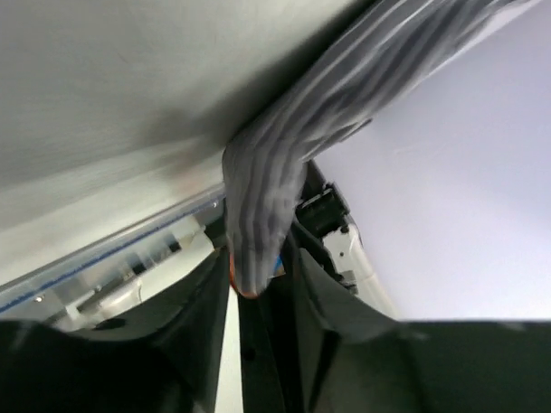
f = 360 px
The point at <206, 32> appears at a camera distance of 8.0 cm.
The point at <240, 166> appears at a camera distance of 15.3 cm.
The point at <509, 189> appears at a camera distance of 72.2 cm.
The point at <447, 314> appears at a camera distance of 87.5 cm.
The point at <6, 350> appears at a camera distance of 3.2 cm.
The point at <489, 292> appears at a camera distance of 80.7 cm.
